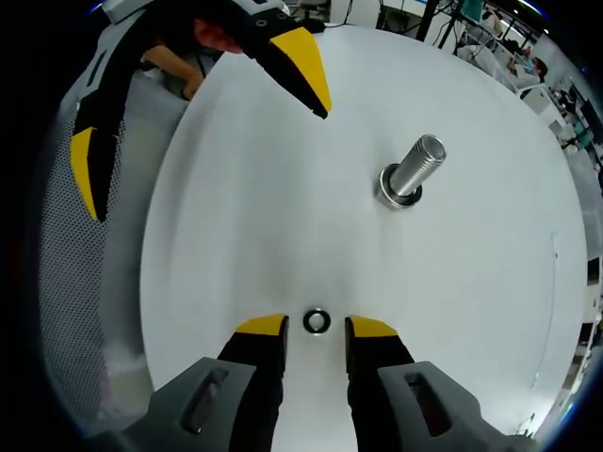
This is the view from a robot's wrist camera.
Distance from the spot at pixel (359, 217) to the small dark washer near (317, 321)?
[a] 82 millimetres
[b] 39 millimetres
[a]
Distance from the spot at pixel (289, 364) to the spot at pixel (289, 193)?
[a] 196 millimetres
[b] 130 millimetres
[b]
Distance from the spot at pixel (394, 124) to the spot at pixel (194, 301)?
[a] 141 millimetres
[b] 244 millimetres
[b]
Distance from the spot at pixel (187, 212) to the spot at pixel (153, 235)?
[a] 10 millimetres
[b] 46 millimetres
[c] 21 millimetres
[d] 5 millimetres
[b]
